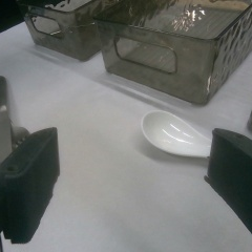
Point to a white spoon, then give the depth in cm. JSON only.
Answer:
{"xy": [171, 132], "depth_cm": 22.5}

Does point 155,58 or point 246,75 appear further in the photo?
point 246,75

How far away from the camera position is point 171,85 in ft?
0.846

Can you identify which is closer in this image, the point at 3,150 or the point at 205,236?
the point at 205,236

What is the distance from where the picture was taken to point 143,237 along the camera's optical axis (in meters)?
0.167

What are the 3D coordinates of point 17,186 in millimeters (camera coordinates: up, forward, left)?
(-17, 62, 31)

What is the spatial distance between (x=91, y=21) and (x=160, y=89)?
5.87 inches

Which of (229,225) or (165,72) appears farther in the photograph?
(165,72)

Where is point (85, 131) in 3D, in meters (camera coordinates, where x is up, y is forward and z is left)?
(-0.006, 0.249, 0.045)

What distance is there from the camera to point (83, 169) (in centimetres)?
21.4

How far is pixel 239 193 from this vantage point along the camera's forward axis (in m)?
0.084

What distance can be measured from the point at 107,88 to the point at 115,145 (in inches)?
3.82

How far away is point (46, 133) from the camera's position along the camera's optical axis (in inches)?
3.48

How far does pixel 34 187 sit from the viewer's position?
7.1cm

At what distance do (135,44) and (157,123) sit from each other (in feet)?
0.318

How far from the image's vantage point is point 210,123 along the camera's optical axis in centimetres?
23.6

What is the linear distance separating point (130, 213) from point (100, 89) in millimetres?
170

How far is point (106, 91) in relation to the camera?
0.294m
